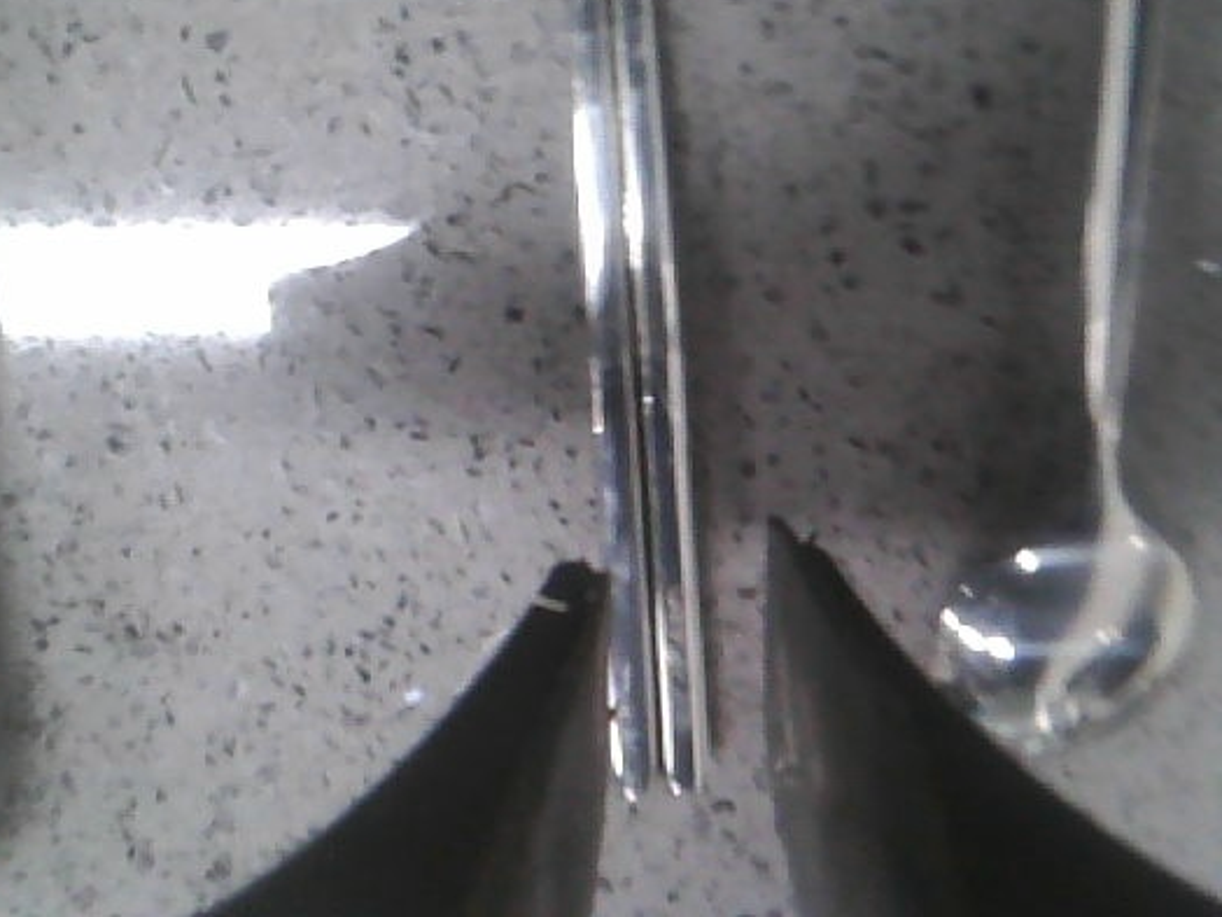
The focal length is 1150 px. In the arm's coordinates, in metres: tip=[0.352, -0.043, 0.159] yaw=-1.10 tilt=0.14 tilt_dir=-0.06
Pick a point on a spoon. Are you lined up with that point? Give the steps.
Spoon: pixel (1062, 631)
Where the gripper would land: (676, 486)
Gap right in the picture ≈ 0.056 m
Gap up in the picture ≈ -0.025 m
Picture right, in the arm's axes = (cos(yaw), sin(yaw)) = (cos(-1.10), sin(-1.10)) = (0.454, -0.891)
Picture up, in the arm's axes = (-sin(yaw), cos(yaw)) = (0.891, 0.454)
Move = gap right × picture right + gap up × picture up = 0.056 × (0.454, -0.891) + (-0.025) × (0.891, 0.454) = (0.003, -0.061) m
Goal = tip + move = (0.352, -0.043) + (0.003, -0.061) = (0.355, -0.104) m
Length of the move = √(0.003² + (-0.061)²) = 0.061 m
Lined up (within 0.02 m)? 0.061 ≥ 0.02, so no
